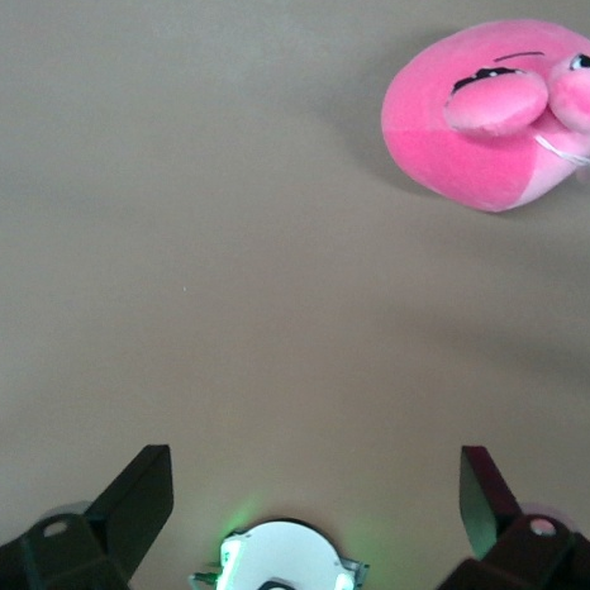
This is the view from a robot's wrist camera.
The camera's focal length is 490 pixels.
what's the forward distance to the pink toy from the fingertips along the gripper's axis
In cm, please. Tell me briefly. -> 13.2 cm forward.
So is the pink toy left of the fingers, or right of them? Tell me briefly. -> I'm going with right.
